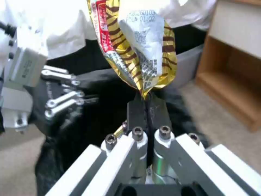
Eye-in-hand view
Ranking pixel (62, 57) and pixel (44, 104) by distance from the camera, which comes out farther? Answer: pixel (62, 57)
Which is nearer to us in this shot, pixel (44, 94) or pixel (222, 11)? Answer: pixel (44, 94)
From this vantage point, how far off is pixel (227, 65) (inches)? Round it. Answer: 39 inches
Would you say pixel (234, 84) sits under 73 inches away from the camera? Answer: yes
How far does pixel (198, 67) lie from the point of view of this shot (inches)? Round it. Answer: 35 inches
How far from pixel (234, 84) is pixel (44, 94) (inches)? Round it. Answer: 40 inches
